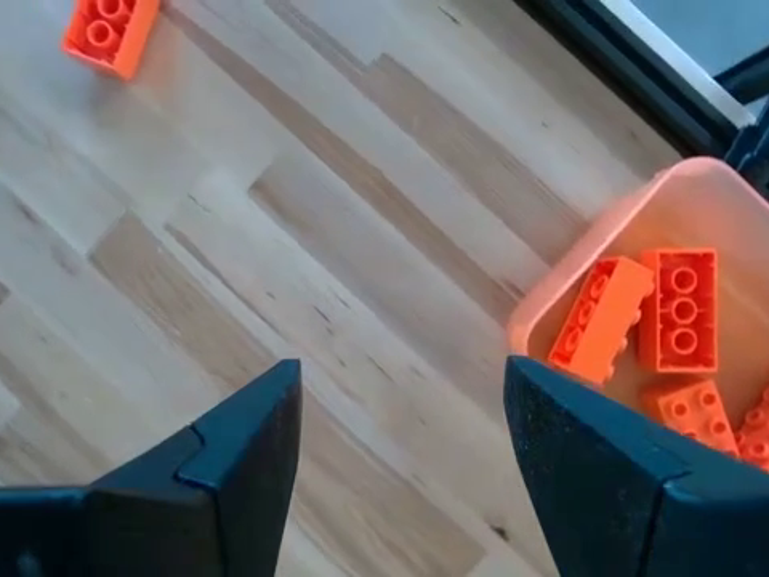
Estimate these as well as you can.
Query: Are both of these false from the camera's view: 'the orange block at column 603, row 314 is left of the gripper' and 'the gripper is right of the orange block at column 603, row 314'?
Result: yes
Query: Does dragging the orange block at column 603, row 314 leftward take it away from the middle of the image?
Result: no
Query: Seen from the wrist camera, should the robot steer its gripper left or right to retreat from the studded orange plastic brick at column 678, row 342?
Result: left
